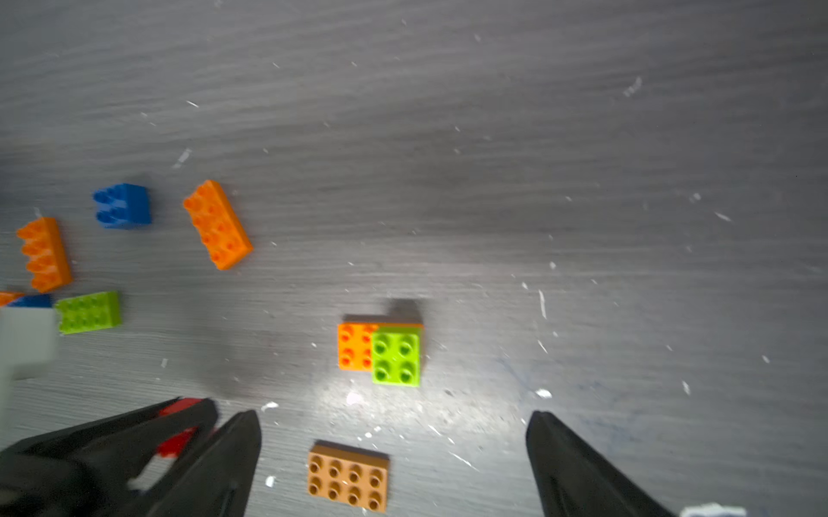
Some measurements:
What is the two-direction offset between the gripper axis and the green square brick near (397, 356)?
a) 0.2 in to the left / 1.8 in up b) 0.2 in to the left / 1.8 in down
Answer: b
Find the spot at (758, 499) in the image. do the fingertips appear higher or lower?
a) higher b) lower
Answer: a
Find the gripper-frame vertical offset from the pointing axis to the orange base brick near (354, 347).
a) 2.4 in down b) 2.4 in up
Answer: a
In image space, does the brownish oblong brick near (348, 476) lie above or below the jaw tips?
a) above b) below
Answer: b
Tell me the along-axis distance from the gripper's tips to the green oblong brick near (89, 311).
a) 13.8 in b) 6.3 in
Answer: b
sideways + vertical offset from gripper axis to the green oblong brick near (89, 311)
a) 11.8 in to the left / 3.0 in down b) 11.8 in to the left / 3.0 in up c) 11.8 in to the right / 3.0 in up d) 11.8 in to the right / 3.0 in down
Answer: a
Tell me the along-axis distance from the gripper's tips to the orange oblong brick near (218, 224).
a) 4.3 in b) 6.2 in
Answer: b
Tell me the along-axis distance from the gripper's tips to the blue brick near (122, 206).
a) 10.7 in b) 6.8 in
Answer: b
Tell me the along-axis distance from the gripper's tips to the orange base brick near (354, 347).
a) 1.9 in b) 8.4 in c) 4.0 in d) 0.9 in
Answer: c
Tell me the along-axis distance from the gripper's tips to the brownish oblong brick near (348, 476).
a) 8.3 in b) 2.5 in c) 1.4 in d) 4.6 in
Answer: b
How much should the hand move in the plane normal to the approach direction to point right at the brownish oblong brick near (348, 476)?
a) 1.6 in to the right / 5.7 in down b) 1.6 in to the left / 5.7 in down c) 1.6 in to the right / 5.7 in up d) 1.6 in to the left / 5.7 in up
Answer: b
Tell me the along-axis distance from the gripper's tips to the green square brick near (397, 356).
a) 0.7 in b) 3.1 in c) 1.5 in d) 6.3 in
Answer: b
